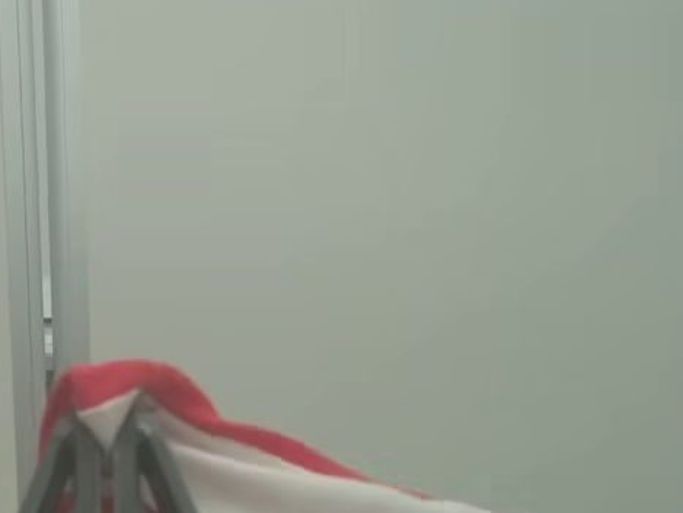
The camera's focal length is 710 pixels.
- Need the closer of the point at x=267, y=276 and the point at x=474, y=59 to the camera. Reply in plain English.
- The point at x=267, y=276 is in front.
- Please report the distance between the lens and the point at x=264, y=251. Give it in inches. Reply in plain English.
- Approximately 29.6 inches.
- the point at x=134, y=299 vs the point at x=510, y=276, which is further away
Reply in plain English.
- I think the point at x=510, y=276.
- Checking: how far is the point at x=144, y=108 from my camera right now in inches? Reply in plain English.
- It's roughly 27.6 inches from the lens.
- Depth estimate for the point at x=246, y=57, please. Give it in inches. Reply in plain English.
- It's 29.9 inches away.
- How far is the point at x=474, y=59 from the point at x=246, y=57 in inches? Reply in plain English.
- It comes to 10.6 inches.
